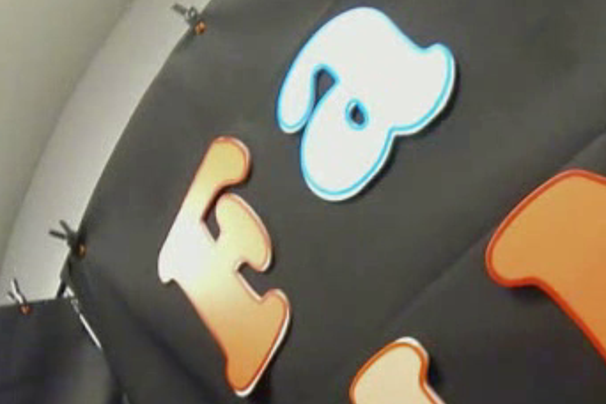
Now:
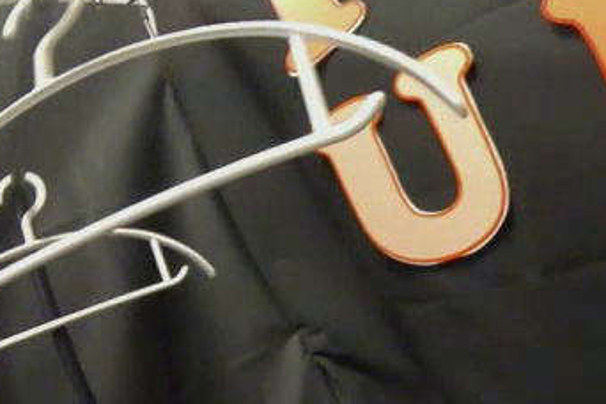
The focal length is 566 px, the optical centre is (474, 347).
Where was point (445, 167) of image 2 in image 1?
out of view
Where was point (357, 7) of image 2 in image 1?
[278, 301]
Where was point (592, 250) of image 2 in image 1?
out of view
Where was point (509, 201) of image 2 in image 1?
out of view
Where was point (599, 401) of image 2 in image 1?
out of view
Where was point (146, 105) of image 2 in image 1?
out of view
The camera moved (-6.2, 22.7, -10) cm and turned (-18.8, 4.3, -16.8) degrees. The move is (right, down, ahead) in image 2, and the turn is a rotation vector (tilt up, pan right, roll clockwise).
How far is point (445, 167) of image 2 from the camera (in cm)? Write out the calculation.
Match in image 1: out of view, so can't triangulate
Depth by eye ≈ 76.8 cm
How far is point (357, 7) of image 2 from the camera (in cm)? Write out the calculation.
Match in image 1: (278, 301)
Lens distortion: too large to triangulate
Depth by eye ≈ 72.6 cm
